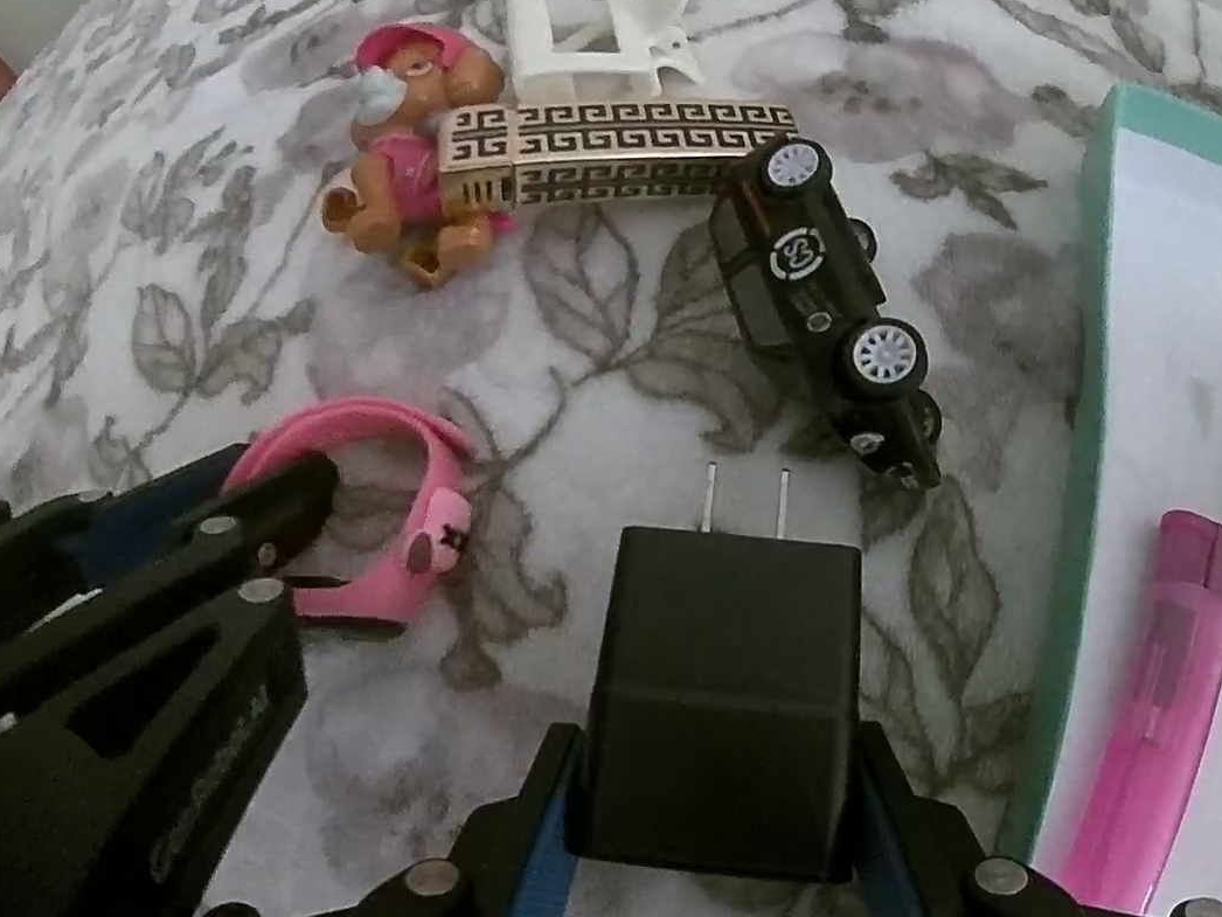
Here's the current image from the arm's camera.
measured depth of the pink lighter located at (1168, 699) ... 10.8 cm
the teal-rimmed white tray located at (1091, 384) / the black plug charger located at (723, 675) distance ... 8.0 cm
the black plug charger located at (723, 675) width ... 3.7 cm
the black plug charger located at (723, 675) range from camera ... 9.9 cm
